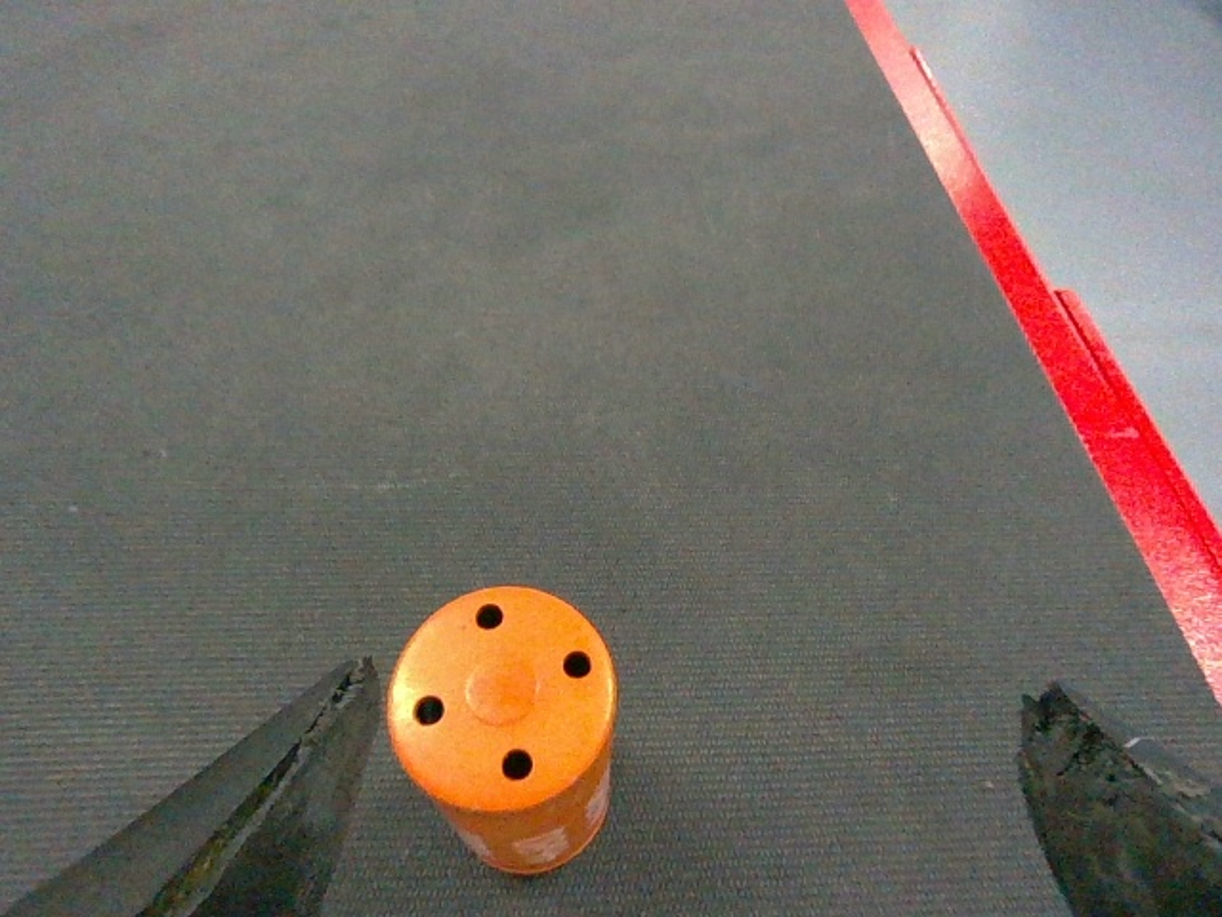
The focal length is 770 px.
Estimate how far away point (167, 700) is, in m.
0.22
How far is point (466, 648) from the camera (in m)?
0.14
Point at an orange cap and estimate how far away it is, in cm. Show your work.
Position in the image: (503, 682)
Endpoints: (390, 729), (611, 729)
Size in the image = 611 - 390 = 221 px
Physical size ~ 4.0 cm
Distance from the camera = focal length * physical size / size in the image = 770 * 4.0 / 221 = 13.9 cm
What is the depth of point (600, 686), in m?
0.14
